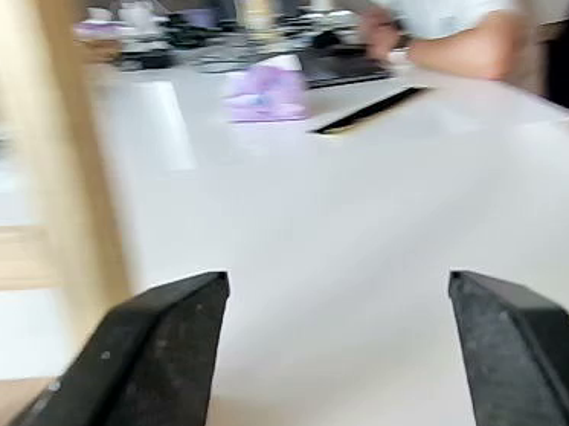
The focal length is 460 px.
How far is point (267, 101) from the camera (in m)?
0.689
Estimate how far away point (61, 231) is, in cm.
16.4
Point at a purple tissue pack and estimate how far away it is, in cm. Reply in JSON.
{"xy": [266, 92], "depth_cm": 68.7}
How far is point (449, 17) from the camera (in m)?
0.994
